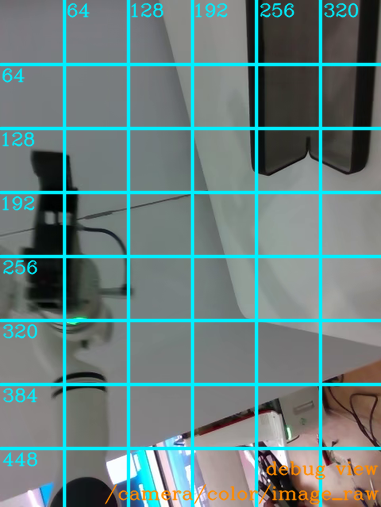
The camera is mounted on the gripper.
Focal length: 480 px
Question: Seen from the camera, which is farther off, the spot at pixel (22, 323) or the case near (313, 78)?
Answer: The spot at pixel (22, 323).

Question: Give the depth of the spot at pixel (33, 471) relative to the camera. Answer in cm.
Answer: 70.8 centimetres.

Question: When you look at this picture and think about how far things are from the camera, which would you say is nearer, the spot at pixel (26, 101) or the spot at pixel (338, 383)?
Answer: The spot at pixel (26, 101).

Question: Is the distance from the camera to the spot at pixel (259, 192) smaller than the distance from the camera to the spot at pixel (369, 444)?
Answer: Yes.

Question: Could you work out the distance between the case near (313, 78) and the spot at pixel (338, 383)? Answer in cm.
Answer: 173.4 centimetres.

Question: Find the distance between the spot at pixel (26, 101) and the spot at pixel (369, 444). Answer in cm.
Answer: 176.0 centimetres.

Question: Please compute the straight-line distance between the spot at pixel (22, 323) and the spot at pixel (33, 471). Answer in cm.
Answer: 21.6 centimetres.

